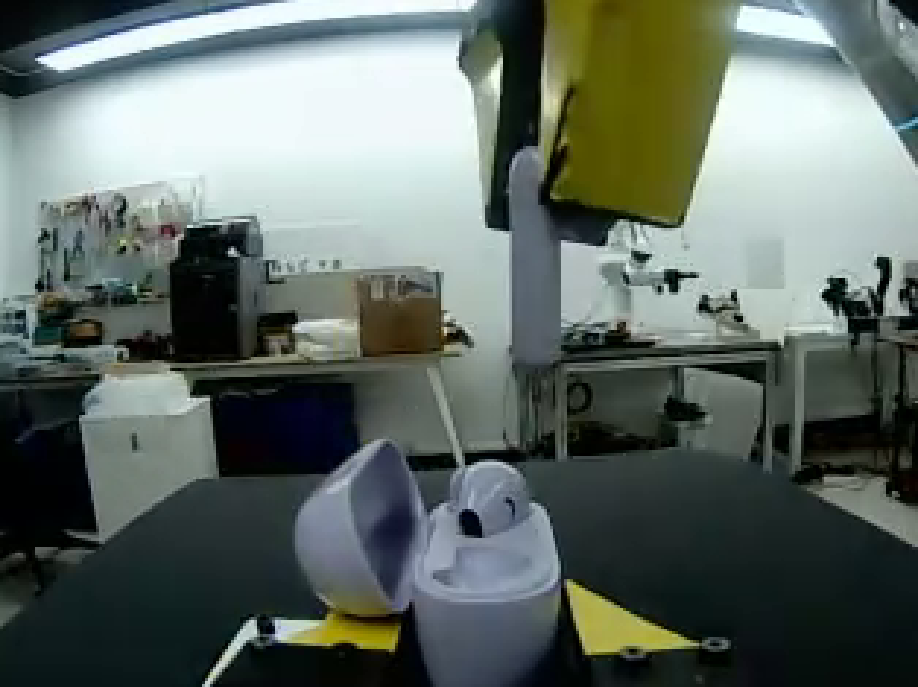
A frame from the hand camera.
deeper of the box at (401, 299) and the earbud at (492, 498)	The box.
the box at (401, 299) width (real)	1.1 feet.
